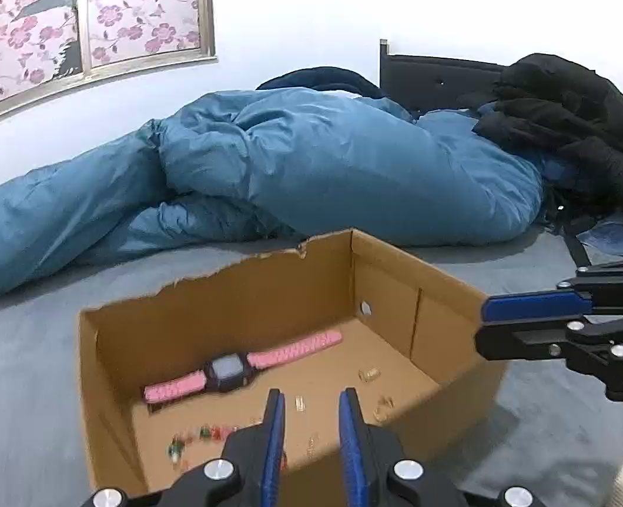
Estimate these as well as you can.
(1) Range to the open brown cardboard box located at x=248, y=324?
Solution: Approx. 36.5 centimeters
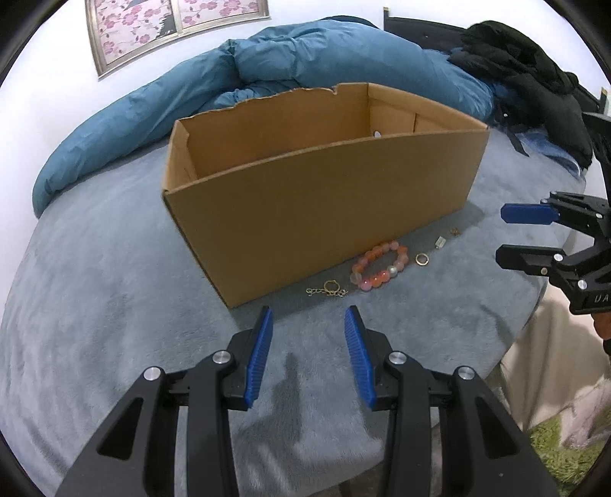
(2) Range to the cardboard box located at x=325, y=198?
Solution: Approx. 14.0 centimeters
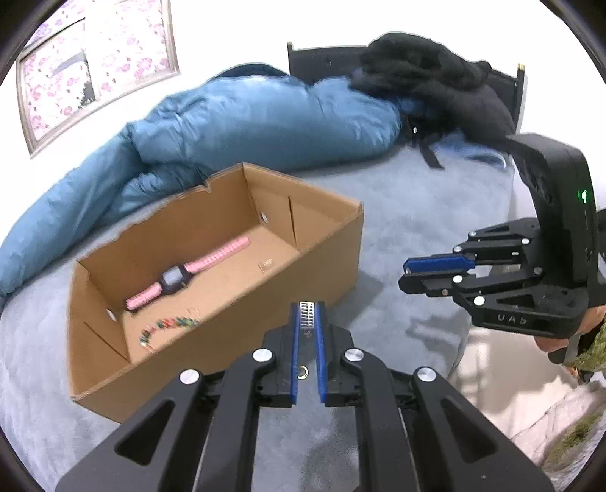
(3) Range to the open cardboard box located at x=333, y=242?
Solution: Approx. 19.2 centimeters
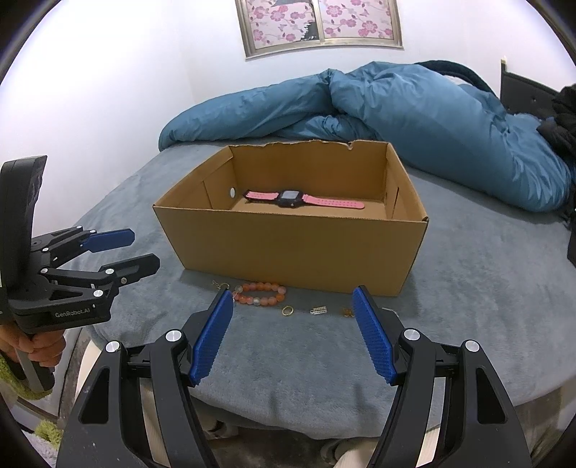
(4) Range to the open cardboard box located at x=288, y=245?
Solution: Approx. 20.7 centimeters
